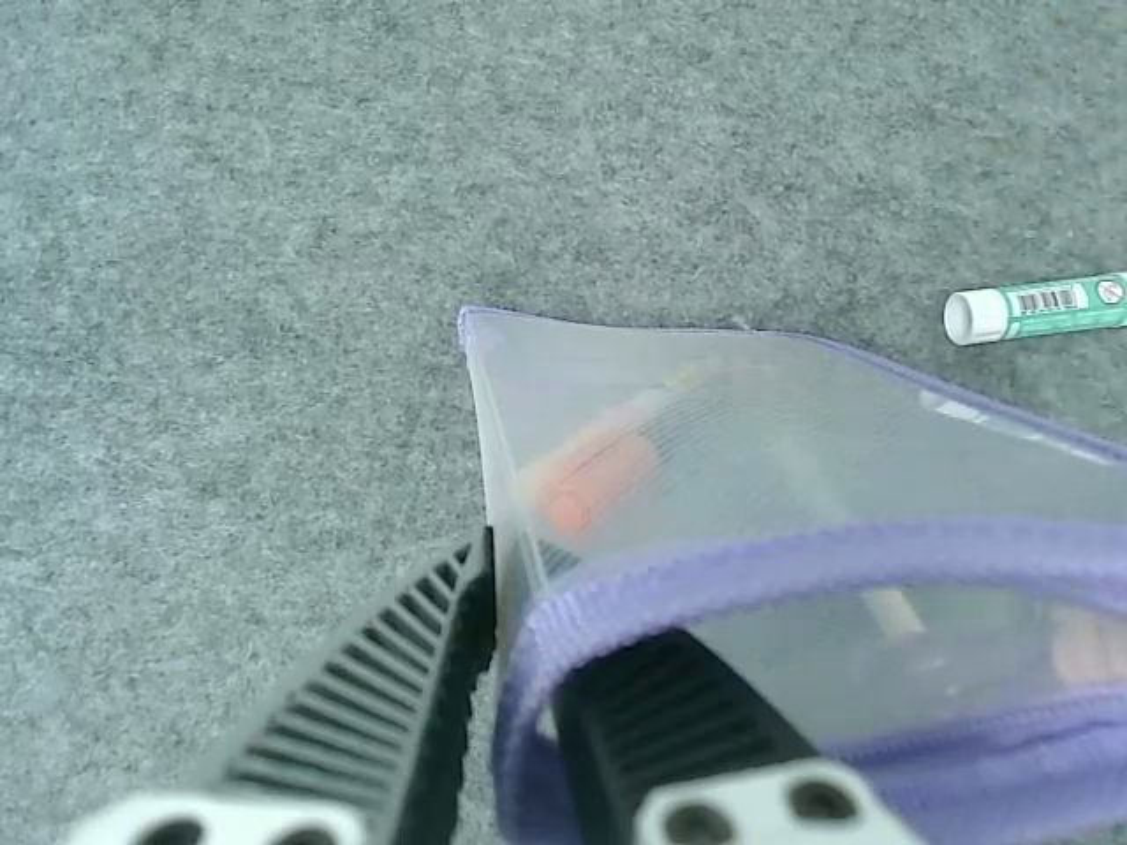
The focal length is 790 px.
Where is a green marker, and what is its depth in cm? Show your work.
Location: (1034, 308)
Edges: (1033, 284), (1039, 335)
Span in pixels = √((1039 - 1033)² + (335 - 284)²) = 51 px
True span ≈ 1.8 cm
Distance = focal length · true span / span in pixels = 790 · 1.8 / 51 = 27.9 cm
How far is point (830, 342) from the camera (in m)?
0.301
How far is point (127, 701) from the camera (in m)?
0.262
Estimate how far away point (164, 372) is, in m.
0.291
